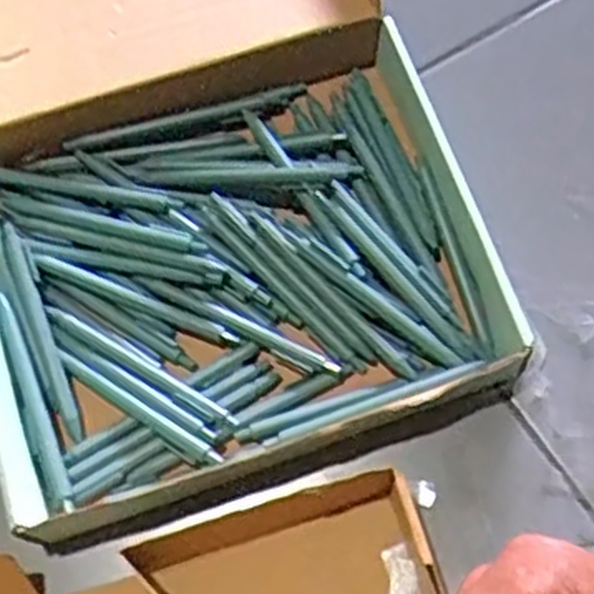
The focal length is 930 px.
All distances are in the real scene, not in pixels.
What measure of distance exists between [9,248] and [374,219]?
0.226 m

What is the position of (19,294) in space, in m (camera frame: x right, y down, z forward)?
(-0.168, -0.002, 0.582)

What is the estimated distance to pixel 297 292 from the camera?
570 mm

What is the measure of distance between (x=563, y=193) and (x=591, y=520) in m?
0.212

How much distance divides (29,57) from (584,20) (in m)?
0.387

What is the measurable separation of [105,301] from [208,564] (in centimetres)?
16.9

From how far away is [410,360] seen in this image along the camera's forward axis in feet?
1.827

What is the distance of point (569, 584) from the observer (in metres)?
0.214

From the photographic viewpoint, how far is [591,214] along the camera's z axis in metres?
0.591

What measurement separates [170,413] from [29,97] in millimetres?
226

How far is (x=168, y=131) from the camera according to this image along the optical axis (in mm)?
618

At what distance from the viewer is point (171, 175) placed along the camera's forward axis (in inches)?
23.83

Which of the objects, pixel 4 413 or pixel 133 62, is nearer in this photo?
pixel 4 413

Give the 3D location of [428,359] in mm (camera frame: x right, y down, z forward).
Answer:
(80, 37, 553)

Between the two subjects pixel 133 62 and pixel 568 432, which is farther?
pixel 133 62

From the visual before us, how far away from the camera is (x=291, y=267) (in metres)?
0.569

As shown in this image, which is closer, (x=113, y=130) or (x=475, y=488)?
(x=475, y=488)

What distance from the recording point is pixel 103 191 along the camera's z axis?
602 millimetres

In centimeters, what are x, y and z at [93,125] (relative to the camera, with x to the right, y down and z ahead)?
(-13.1, -11.2, 61.6)

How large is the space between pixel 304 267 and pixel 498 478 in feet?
0.562

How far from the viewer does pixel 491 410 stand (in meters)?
0.554
